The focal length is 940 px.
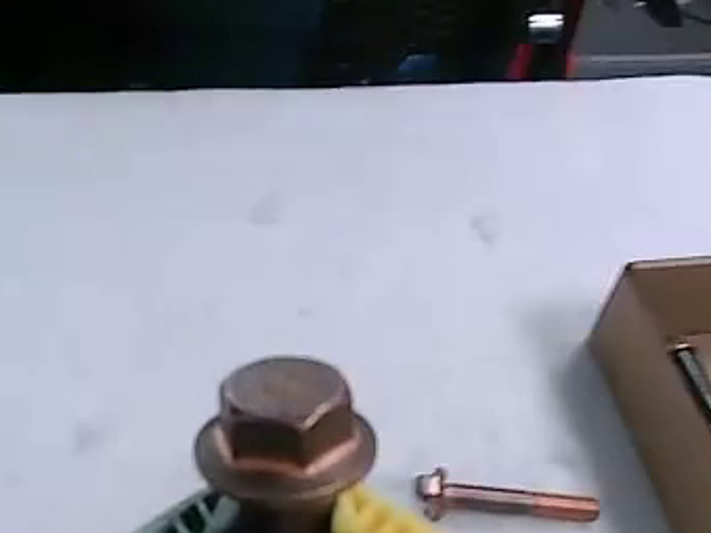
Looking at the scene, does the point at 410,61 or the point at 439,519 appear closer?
the point at 439,519

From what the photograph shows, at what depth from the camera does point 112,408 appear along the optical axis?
0.385 meters

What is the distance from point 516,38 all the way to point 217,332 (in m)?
0.522

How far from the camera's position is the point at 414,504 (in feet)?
1.215

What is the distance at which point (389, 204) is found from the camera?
49.3 cm

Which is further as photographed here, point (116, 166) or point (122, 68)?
point (122, 68)

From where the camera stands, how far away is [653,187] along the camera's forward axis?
20.87 inches

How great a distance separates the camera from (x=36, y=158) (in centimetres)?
48.5

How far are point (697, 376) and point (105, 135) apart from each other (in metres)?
0.318

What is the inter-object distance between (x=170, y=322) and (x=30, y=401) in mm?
70

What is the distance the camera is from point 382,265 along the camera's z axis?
1.512 feet

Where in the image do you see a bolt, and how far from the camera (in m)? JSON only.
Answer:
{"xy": [286, 427], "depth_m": 0.106}

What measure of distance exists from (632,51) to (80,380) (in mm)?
1648

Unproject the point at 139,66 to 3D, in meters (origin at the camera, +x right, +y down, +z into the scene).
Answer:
(-0.138, -0.128, 0.608)

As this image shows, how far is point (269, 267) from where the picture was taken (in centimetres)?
45.1

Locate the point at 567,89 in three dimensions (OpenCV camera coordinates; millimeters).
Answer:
(129, -108, 586)

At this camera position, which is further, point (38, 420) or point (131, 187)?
point (131, 187)

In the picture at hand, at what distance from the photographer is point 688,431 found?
369 mm
